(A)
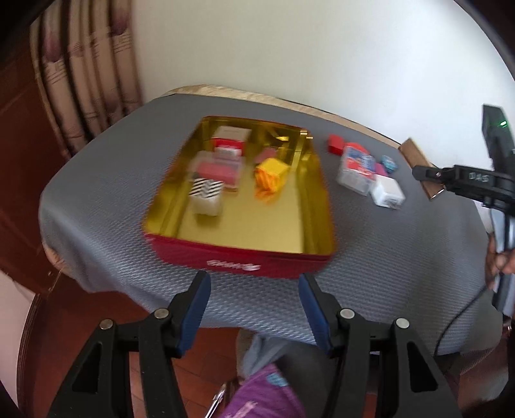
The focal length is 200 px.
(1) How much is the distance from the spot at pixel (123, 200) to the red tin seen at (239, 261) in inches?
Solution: About 8 in.
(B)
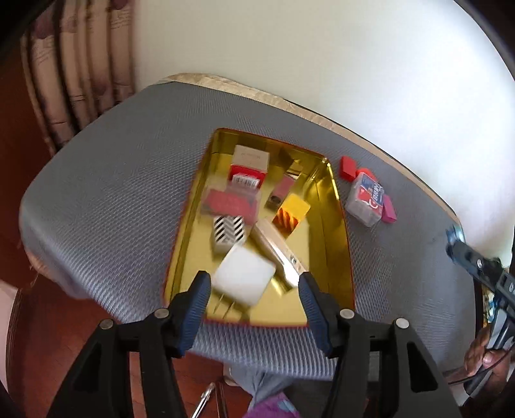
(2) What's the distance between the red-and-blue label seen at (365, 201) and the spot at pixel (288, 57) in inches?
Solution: About 17 in.
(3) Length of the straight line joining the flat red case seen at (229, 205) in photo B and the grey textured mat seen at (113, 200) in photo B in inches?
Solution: About 6 in.
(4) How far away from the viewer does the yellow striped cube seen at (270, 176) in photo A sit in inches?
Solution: About 10 in.
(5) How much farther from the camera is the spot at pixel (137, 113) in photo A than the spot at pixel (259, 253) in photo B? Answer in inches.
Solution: 8 in.
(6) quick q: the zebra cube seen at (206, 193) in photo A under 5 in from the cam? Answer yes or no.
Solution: No.
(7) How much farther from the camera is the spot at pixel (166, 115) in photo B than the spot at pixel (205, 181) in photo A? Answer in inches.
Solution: 4 in.
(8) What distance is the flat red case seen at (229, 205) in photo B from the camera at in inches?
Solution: About 9 in.
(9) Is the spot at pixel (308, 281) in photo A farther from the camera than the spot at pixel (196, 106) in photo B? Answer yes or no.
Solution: No.
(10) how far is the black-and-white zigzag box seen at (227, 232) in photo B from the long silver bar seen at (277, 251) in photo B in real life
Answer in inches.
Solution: About 2 in.
